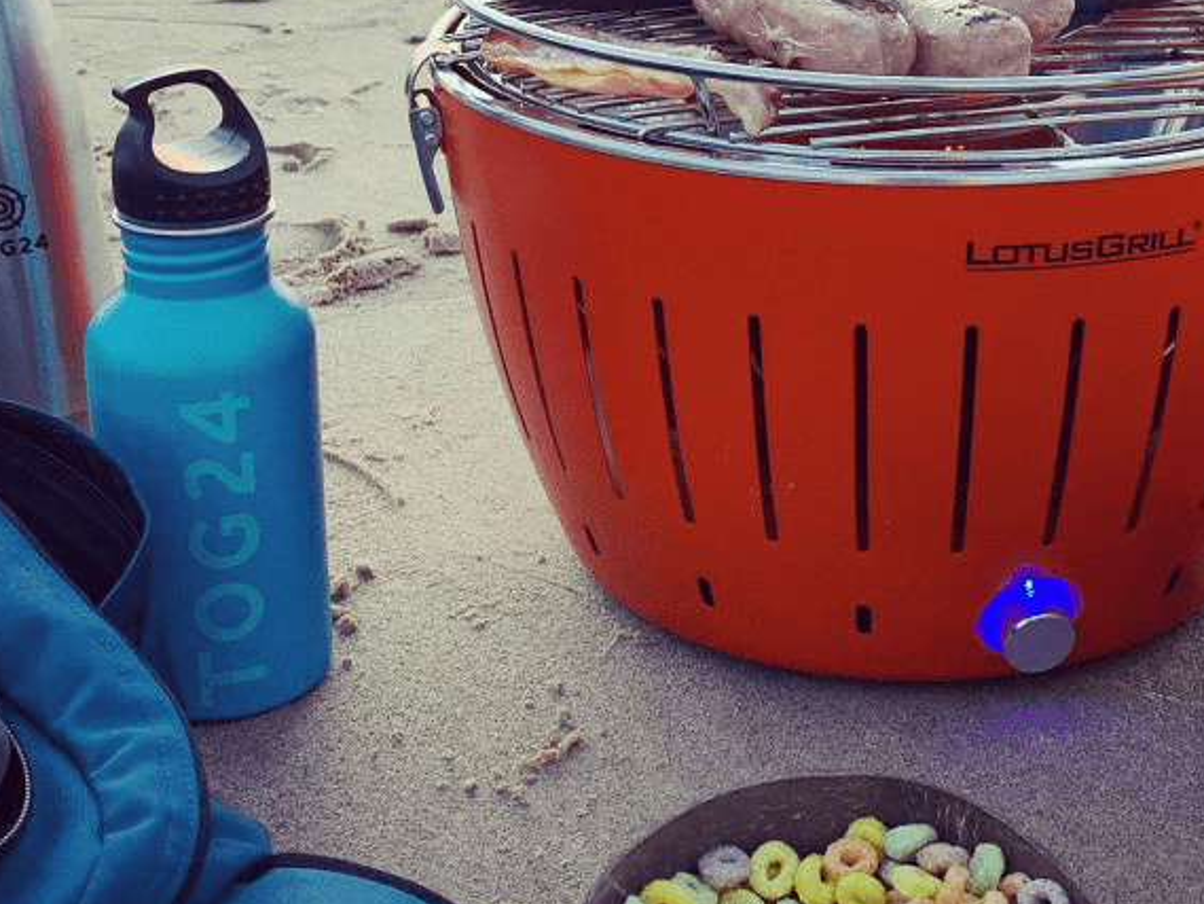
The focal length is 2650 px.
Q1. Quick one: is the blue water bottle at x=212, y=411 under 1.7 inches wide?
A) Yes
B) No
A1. B

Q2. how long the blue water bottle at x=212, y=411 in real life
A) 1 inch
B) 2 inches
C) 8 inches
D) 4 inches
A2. C

